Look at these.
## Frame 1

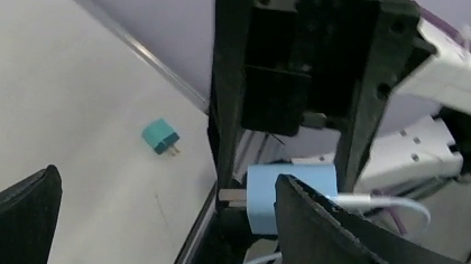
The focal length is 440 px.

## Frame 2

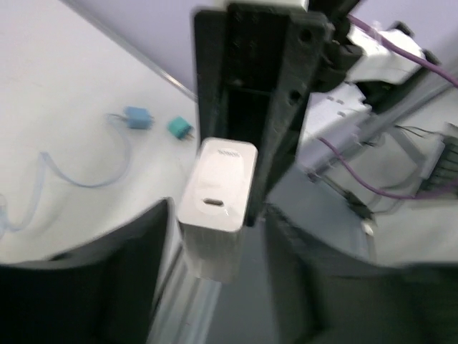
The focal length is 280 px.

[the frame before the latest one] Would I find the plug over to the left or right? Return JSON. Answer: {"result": "left"}
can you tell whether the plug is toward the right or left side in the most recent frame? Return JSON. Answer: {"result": "left"}
